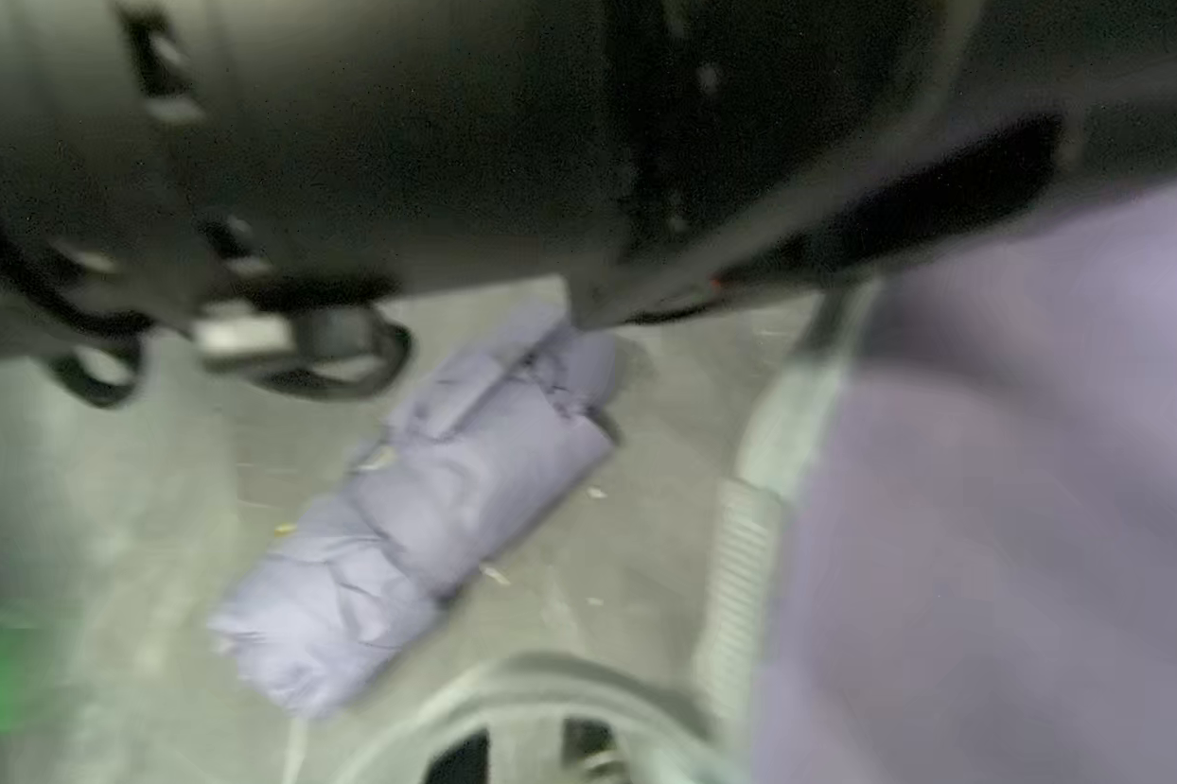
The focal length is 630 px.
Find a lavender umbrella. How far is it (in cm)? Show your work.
Position in the image: (417, 520)
Endpoints: (374, 450), (483, 563)
Span in the image = √((483 − 374)² + (563 − 450)²) = 157 px
Actual span ≈ 5.4 cm
Distance = focal length × actual span ÷ span in the image = 630 × 5.4 ÷ 157 = 21.7 cm
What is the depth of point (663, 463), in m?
0.263
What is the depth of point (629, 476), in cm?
26.2
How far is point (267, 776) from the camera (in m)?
0.218
